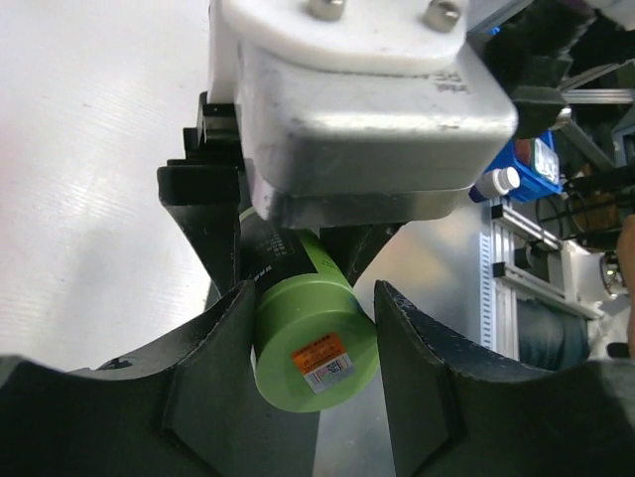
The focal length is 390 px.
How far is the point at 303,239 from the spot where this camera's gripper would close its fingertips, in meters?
0.038

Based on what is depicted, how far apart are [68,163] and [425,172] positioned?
1.324ft

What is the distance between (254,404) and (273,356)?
1.044 feet

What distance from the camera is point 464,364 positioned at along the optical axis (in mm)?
73

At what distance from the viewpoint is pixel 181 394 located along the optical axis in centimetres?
6.7

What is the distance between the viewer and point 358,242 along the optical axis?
17.2 centimetres

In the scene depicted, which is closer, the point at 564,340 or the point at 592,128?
the point at 564,340

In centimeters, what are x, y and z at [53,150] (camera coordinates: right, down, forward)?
(-25.0, -8.8, 36.1)

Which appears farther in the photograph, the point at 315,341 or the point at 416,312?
the point at 315,341

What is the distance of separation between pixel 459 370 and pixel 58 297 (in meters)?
0.372

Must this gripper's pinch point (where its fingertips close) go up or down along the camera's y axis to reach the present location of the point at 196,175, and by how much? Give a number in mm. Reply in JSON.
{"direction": "up", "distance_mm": 35}

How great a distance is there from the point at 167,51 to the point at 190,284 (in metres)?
0.275

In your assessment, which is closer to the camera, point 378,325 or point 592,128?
point 378,325

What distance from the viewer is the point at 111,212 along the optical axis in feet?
1.248

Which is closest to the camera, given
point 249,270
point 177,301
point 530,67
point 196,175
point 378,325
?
point 530,67

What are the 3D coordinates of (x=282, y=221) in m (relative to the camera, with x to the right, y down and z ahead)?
(-0.006, -0.004, 0.064)

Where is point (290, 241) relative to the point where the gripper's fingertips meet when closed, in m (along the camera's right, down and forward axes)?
(-0.012, -0.018, 0.028)

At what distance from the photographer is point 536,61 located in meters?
0.062

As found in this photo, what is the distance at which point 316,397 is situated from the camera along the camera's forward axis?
0.152 meters

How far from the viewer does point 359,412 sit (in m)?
0.497

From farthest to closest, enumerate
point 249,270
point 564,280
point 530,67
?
point 564,280, point 249,270, point 530,67

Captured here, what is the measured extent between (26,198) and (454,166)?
1.302 ft

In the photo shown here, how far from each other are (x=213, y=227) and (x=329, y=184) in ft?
0.289

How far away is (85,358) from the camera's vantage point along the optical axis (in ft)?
1.120

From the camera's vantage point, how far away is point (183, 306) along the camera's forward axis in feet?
1.318

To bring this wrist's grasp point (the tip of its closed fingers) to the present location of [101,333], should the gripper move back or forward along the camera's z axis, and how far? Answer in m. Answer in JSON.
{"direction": "forward", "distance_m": 0.203}

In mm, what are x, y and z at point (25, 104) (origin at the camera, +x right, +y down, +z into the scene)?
(-272, -129, 355)
